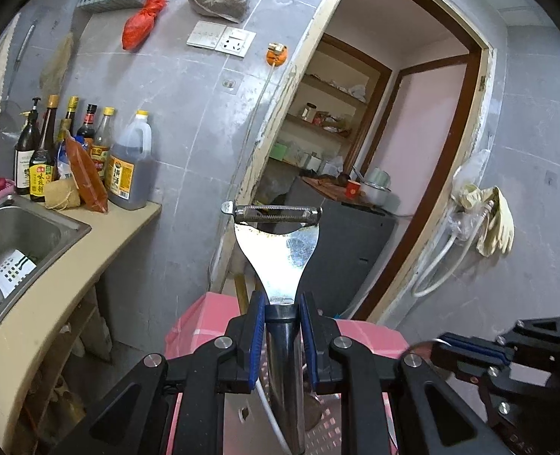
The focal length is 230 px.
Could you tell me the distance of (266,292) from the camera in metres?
0.116

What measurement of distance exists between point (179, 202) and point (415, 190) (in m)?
1.179

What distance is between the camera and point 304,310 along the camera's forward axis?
10.0cm

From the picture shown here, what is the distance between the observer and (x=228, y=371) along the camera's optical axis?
0.066 m

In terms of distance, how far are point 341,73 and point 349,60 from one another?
15.3cm

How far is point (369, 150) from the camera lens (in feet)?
5.645

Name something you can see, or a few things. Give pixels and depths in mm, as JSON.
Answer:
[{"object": "peeler", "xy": [276, 240], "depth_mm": 137}]

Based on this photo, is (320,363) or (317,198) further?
(317,198)

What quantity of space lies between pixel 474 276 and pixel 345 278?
2.447 ft

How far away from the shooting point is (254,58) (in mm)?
492

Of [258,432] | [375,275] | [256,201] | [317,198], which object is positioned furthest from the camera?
[256,201]

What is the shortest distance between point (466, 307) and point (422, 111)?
121.9 centimetres

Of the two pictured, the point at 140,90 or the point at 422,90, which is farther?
the point at 422,90

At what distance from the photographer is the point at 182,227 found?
0.650 m

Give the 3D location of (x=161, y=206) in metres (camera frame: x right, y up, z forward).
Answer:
(-0.345, 0.065, 0.617)

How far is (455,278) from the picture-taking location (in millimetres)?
711

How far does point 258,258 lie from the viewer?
0.128 metres

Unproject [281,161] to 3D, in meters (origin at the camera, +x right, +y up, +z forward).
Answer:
(0.014, 0.514, 1.751)
